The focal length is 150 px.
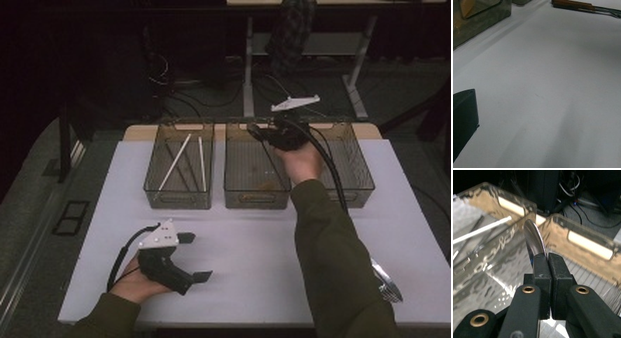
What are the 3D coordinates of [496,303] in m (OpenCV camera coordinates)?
(-0.064, 0.080, 0.239)

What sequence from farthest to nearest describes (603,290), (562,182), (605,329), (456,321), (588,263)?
(562,182), (588,263), (603,290), (456,321), (605,329)

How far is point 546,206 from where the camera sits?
4.581ft

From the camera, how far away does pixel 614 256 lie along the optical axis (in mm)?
246

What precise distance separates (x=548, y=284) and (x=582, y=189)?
175.2cm

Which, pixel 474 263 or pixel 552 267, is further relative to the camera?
pixel 474 263

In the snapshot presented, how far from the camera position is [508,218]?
1.196 ft

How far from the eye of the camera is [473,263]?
8.48 inches

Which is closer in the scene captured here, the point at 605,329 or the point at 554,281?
the point at 605,329

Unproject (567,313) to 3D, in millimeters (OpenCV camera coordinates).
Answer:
(15, 29, 75)

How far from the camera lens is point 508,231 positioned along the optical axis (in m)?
0.246

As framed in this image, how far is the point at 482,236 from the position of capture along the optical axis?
0.333m

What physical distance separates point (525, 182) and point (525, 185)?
0.032 metres

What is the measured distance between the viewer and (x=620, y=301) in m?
0.178

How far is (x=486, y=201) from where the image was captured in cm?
36.8

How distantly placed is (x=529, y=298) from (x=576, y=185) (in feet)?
5.294

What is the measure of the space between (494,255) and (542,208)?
126.9cm

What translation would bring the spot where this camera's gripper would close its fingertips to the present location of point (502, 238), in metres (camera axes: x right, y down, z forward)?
(-0.060, -0.031, 0.130)

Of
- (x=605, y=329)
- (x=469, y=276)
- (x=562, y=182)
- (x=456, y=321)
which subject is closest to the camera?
(x=605, y=329)

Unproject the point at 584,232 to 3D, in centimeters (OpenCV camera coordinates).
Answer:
(7.9, -3.5, 25.5)

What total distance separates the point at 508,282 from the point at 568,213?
138.8 centimetres

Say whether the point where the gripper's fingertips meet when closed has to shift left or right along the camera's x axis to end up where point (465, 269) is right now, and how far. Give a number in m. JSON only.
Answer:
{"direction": "left", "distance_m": 0.104}

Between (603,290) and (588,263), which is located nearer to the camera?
(603,290)

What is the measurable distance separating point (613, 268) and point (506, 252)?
186mm

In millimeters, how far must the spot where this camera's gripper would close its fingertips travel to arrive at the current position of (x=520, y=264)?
169

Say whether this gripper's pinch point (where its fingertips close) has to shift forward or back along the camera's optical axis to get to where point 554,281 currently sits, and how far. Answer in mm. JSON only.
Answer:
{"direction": "back", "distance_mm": 34}

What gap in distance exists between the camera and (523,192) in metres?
1.403
